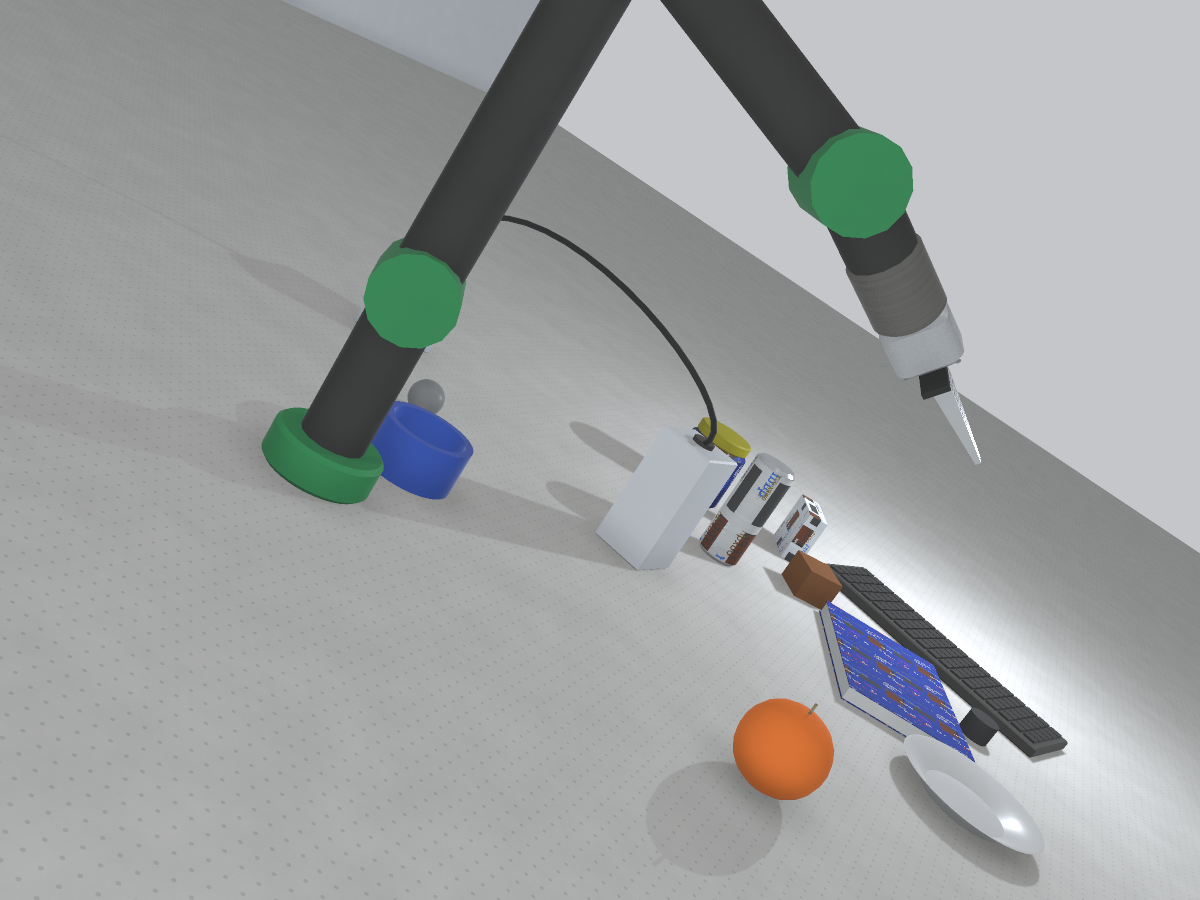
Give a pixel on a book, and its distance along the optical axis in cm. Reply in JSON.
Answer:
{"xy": [889, 681], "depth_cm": 134.7}

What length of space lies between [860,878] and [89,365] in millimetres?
733

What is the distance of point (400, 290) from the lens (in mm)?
945

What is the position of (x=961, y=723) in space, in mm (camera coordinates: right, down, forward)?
(415, 314, 1397)

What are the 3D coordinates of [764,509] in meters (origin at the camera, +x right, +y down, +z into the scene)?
(0.191, 0.069, 1.411)

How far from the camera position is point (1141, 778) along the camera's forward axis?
5.379 feet

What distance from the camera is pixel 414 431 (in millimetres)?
1177

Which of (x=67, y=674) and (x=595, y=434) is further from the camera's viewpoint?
(x=595, y=434)

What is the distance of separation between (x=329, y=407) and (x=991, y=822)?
74.9cm

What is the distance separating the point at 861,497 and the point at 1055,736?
2.527 feet

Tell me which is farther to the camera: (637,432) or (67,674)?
(637,432)

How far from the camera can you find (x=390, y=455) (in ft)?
3.618

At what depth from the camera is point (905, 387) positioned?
4414 millimetres

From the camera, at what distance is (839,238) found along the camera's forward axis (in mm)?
930

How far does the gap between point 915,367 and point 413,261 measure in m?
0.411

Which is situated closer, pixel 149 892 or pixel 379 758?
pixel 149 892

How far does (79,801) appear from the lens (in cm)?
57.8

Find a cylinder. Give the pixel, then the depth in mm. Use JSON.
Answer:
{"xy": [978, 727], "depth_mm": 1379}

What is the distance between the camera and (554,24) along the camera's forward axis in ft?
2.949
